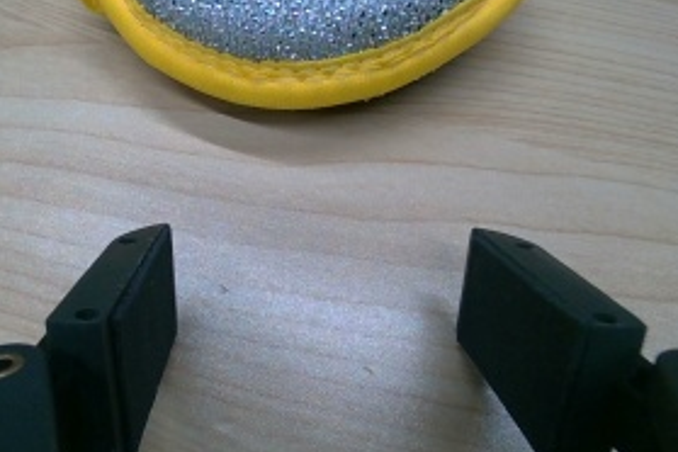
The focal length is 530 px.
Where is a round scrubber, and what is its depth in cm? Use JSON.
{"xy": [283, 32], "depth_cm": 11.3}
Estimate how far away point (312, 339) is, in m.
0.108
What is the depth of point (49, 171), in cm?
12.6
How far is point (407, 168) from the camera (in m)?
0.129
